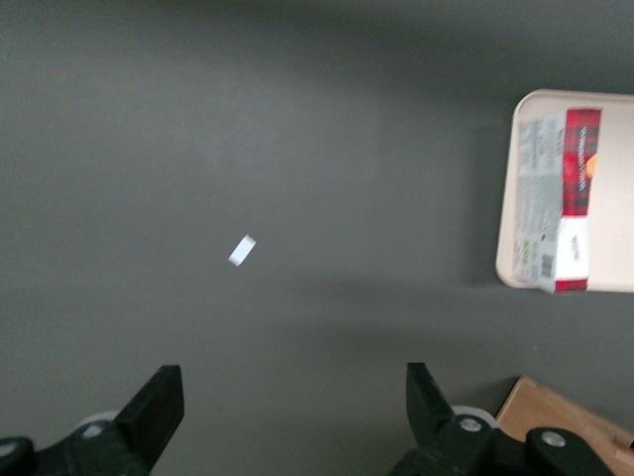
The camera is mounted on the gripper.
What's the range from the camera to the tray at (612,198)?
0.536m
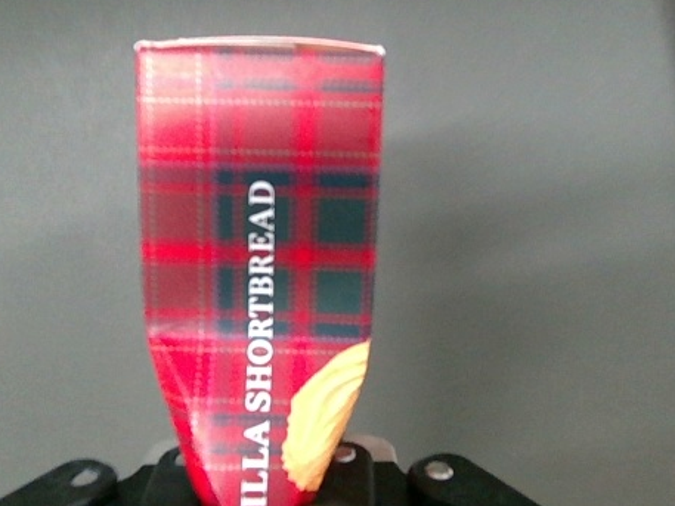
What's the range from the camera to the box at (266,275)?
0.093m
